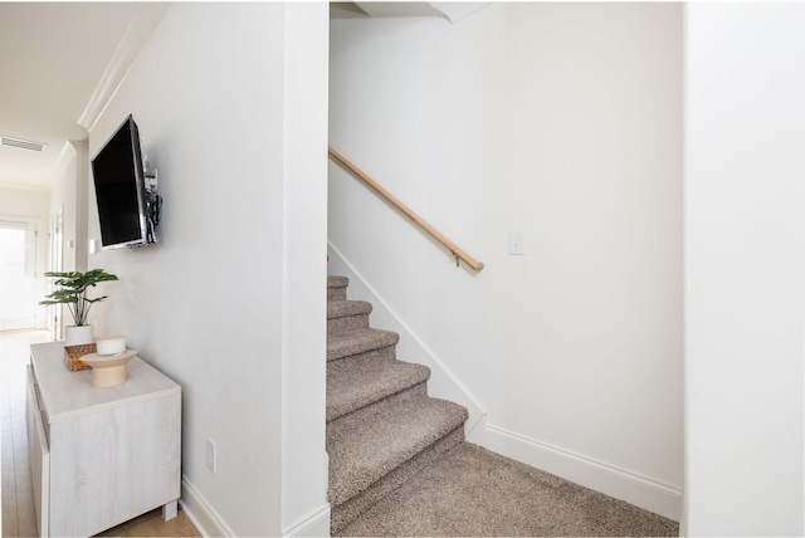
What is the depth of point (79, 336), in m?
1.788
